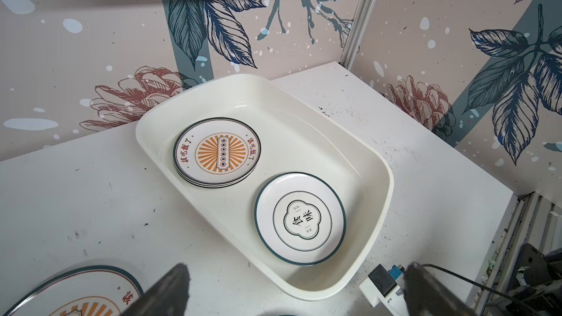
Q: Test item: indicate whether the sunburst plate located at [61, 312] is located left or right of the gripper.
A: The sunburst plate located at [61, 312]? left.
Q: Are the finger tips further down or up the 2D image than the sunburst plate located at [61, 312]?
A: The finger tips are further up in the 2D image.
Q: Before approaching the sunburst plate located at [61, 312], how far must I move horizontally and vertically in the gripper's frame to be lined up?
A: Move the gripper 31 centimeters to the left and 23 centimeters down.
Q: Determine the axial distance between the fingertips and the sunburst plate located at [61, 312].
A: Roughly 11 centimeters.
